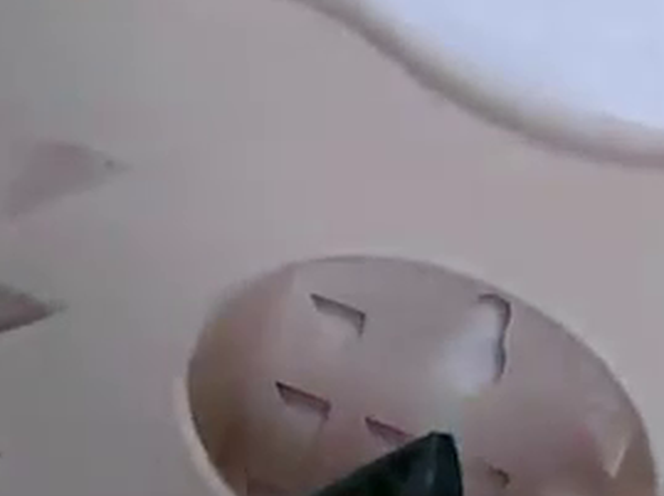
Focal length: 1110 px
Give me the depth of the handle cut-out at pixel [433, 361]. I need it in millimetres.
Around 159 mm.
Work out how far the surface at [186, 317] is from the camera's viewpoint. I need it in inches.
The surface at [186, 317] sits about 6.3 in away.
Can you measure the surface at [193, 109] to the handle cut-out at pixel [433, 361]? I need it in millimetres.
Somewhere around 51 mm.
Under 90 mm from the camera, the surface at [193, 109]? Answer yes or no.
No
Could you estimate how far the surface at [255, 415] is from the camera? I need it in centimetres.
That's 16.1 cm.
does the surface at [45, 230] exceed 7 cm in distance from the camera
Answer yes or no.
Yes
